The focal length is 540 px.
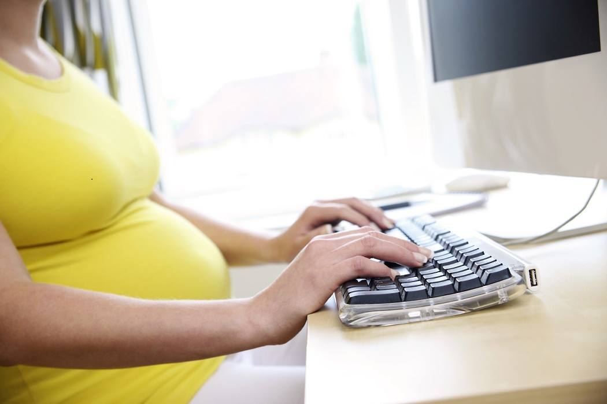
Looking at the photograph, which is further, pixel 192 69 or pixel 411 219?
pixel 192 69

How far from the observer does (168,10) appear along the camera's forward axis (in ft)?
6.04

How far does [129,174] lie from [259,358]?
383 millimetres

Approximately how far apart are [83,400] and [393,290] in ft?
1.54

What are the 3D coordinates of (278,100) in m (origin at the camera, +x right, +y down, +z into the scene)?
(-0.09, -0.35, 1.88)

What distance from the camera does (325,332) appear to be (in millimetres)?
463

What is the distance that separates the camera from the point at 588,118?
0.58 m

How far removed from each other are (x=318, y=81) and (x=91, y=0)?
0.75 meters

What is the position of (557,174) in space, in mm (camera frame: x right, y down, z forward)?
(299, -32, 634)

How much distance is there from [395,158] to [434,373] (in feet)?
5.13

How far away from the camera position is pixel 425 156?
71.1 inches

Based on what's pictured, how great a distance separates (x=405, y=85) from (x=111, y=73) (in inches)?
36.7

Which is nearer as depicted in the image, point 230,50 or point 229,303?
point 229,303

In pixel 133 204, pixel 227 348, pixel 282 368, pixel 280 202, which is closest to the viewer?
pixel 227 348

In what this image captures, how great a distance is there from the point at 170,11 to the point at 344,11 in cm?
59

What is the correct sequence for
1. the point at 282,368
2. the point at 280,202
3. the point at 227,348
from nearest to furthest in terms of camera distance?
1. the point at 227,348
2. the point at 282,368
3. the point at 280,202

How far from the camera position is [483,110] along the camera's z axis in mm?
824

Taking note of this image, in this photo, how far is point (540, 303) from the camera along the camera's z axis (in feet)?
1.48

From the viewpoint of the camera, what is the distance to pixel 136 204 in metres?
0.95

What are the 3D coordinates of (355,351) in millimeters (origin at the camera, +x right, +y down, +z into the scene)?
(39, 113, 407)

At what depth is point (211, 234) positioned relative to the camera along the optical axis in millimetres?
1148

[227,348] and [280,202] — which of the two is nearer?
[227,348]

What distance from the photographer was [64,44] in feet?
5.30
